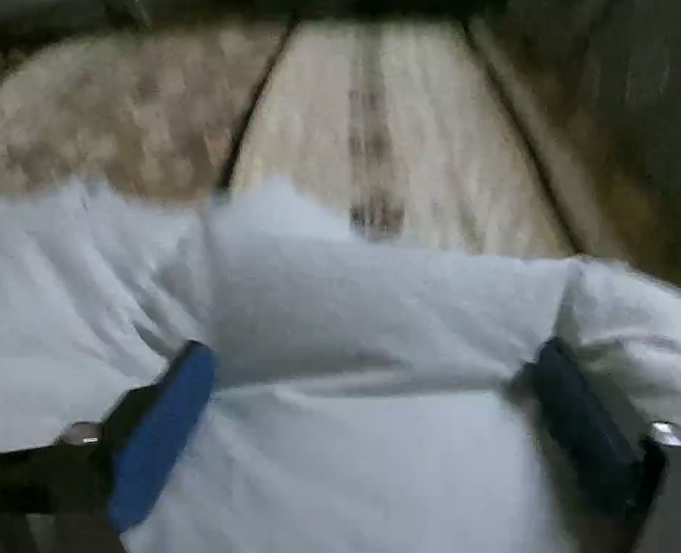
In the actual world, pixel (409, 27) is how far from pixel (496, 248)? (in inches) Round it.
About 22in.

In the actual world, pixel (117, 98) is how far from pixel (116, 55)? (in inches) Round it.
About 9in.

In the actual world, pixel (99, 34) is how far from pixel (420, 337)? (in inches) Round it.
About 40in.

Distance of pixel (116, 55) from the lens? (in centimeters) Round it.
About 67cm from the camera.

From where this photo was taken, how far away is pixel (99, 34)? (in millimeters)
That's 785mm.

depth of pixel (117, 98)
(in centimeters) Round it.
It's 53cm away.

